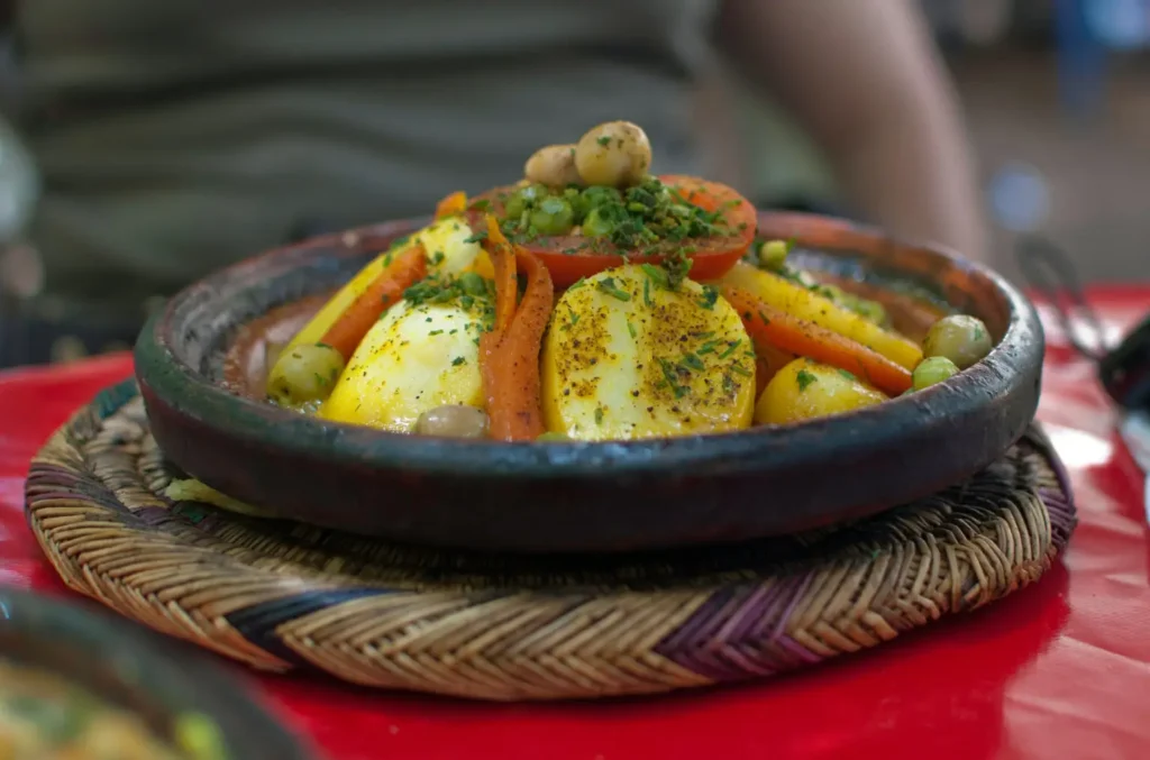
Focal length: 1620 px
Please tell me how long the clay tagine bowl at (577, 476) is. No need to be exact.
Somewhere around 23cm.
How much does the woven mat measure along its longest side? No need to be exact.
Somewhere around 26cm.
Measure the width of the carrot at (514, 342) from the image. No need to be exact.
Best guess: 2cm.
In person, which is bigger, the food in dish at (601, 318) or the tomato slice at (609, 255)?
The food in dish, by longest dimension.
